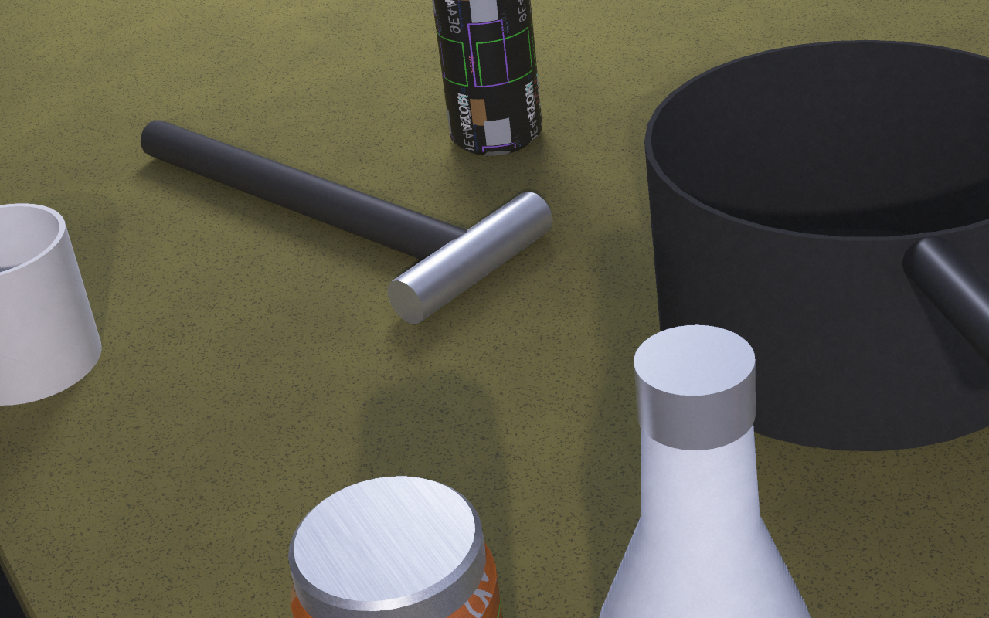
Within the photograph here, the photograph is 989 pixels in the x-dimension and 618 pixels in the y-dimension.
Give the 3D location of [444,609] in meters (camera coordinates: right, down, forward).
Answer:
(-0.015, 0.090, 0.453)

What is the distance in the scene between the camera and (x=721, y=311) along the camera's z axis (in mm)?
690

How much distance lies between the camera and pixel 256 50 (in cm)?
115.3

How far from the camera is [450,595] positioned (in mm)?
453

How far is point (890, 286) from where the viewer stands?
64.3 cm

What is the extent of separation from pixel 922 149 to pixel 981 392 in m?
0.17

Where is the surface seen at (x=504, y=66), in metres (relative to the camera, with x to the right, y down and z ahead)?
(0.006, -0.149, 0.934)

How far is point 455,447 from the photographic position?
0.73 metres

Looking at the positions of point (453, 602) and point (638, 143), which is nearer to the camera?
point (453, 602)

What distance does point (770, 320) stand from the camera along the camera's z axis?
672mm

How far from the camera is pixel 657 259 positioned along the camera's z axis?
2.413 ft

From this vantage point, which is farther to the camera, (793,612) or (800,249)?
(800,249)

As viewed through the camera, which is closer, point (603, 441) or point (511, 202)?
point (603, 441)

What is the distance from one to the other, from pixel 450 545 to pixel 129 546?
28.0cm

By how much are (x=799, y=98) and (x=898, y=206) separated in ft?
0.28

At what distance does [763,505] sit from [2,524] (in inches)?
13.93

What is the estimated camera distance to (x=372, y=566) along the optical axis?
18.02 inches
